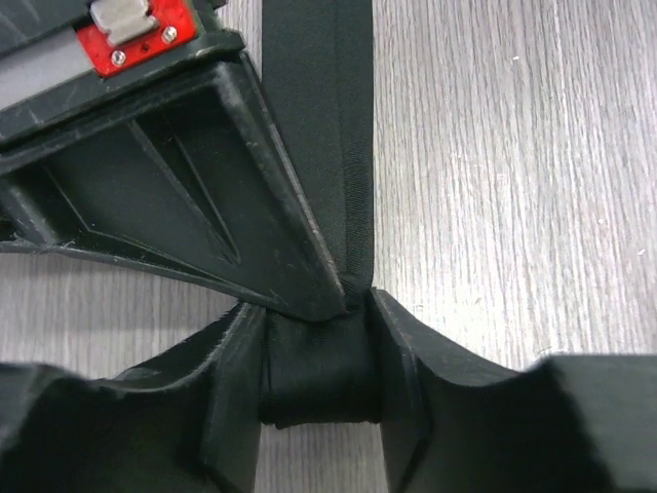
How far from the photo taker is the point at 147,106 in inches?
3.24

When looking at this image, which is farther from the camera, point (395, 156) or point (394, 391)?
point (395, 156)

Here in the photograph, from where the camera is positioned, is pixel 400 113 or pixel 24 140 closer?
pixel 24 140

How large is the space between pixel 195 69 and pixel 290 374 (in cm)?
8.7

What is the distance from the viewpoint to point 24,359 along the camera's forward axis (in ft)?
0.50

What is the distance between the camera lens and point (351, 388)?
12.4 cm

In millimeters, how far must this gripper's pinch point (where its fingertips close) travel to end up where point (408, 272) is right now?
35

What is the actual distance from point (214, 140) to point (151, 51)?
0.079 ft

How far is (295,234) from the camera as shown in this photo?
4.26 inches

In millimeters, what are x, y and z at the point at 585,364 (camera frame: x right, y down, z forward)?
(23, 10, 35)

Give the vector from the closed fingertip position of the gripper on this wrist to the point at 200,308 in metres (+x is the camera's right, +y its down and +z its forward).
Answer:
(-0.046, 0.005, 0.004)

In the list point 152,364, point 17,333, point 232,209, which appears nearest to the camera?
point 152,364

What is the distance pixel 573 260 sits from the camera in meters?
0.15

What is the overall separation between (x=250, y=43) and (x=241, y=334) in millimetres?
129

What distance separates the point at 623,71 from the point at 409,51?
0.290 feet

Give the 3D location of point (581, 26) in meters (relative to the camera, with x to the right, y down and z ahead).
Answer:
(0.107, -0.094, 0.168)

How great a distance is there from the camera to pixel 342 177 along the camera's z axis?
0.15 metres

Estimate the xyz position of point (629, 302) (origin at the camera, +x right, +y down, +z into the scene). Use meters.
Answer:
(0.112, 0.020, 0.149)

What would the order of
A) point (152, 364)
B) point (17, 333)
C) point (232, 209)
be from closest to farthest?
point (152, 364) < point (232, 209) < point (17, 333)

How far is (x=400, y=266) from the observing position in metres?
0.15

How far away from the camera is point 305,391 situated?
122 millimetres

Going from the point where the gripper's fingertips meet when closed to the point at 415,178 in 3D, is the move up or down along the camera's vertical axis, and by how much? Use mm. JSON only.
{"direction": "up", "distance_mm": 46}

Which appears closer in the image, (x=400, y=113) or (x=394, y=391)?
(x=394, y=391)

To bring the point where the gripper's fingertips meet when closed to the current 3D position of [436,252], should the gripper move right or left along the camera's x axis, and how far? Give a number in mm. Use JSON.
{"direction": "right", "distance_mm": 44}

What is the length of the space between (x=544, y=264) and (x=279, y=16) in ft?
0.48

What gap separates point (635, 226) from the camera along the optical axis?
0.15 m

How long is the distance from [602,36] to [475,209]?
0.309 ft
